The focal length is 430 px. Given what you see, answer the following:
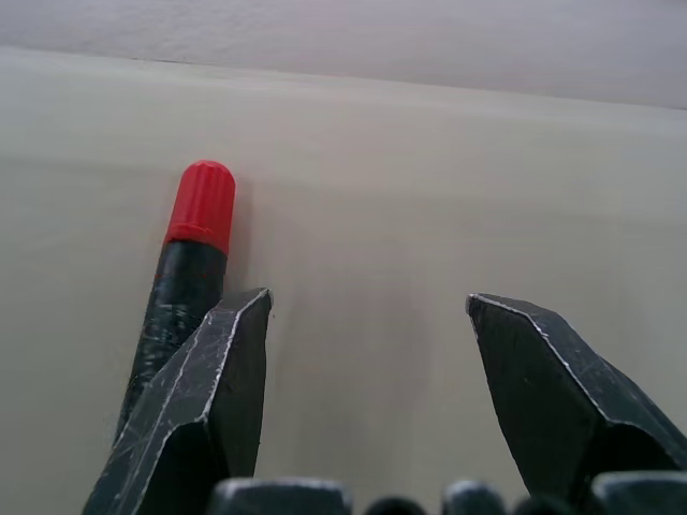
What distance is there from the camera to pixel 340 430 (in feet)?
0.318

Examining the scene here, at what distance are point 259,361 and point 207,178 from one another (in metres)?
0.068

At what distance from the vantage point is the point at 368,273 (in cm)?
12.9

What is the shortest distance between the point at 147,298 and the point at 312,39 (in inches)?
5.10

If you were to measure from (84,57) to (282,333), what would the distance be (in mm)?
141

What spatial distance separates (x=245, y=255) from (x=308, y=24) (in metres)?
0.118

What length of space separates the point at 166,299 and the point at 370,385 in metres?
0.055

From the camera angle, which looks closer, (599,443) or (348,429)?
(599,443)

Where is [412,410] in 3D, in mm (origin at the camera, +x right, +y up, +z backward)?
(18, -37, -101)

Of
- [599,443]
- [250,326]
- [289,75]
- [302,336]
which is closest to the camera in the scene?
[599,443]

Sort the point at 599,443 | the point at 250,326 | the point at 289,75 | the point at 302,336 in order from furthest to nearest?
the point at 289,75
the point at 302,336
the point at 250,326
the point at 599,443

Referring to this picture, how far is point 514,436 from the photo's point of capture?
78mm

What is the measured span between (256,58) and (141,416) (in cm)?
15.5

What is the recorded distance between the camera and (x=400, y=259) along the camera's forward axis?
0.132 meters

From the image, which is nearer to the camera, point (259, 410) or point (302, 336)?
point (259, 410)

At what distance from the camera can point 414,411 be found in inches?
3.98

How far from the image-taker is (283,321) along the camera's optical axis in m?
0.119

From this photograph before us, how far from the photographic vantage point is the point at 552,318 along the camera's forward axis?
0.254 ft

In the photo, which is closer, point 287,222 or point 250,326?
point 250,326

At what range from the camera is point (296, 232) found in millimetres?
136

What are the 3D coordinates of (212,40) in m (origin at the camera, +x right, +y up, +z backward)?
(-0.054, 0.092, -0.177)

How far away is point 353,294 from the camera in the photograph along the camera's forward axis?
0.125 metres

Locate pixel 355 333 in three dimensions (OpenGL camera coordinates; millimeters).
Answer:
(5, -21, -116)
